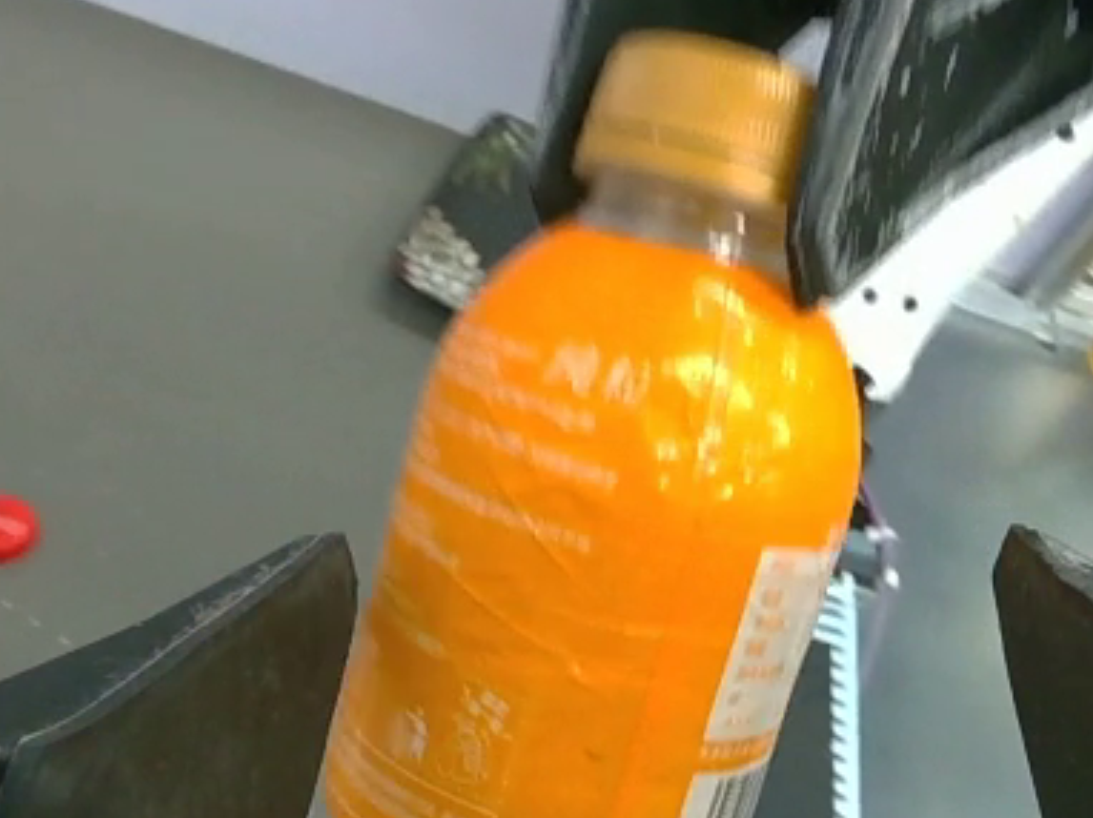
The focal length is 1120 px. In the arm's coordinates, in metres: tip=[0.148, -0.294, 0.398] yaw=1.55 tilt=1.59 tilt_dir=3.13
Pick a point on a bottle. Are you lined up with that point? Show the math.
Bottle: pixel (625, 501)
Spot straight below the gripper: (668, 560)
Offset right in the image ≈ -0.011 m
Offset up in the image ≈ -0.004 m
Image right, in the arm's axes = (cos(yaw), sin(yaw)) = (cos(1.55), sin(1.55)) = (0.021, 1.000)
Image up, in the arm's axes = (-sin(yaw), cos(yaw)) = (-1.000, 0.021)
Move = offset right × image right + offset up × image up = -0.011 × (0.021, 1.000) + (-0.004) × (-1.000, 0.021) = (0.004, -0.011) m
Target = tip + move = (0.148, -0.294) + (0.004, -0.011) = (0.152, -0.305) m
Length of the move = √(0.004² + (-0.011)²) = 0.012 m
Lined up (within 0.02 m)? 0.012 < 0.02, so yes
